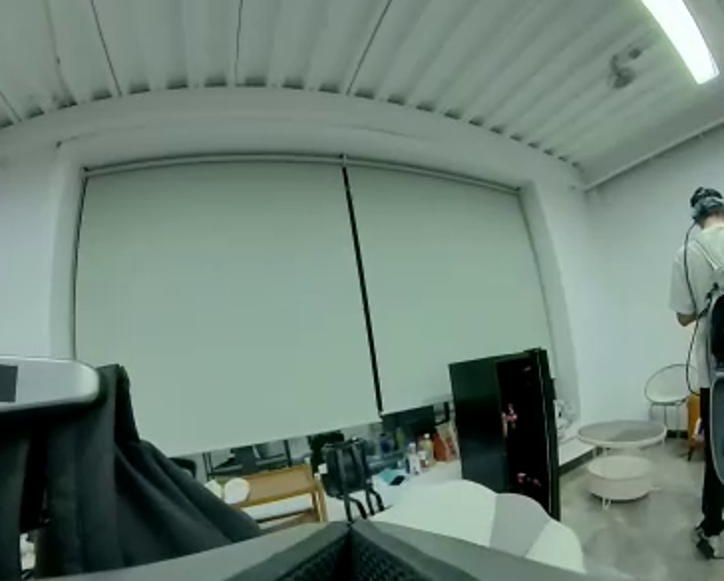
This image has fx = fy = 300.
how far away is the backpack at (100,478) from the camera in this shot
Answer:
Looks like 12.0 cm.
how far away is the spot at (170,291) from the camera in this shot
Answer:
Looks like 155.5 cm.
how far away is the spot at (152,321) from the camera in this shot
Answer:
Looks like 147.1 cm.
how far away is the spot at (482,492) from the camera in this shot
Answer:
Looks like 109.8 cm.
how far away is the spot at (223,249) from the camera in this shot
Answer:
Looks like 173.3 cm.
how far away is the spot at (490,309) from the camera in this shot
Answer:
Looks like 226.4 cm.
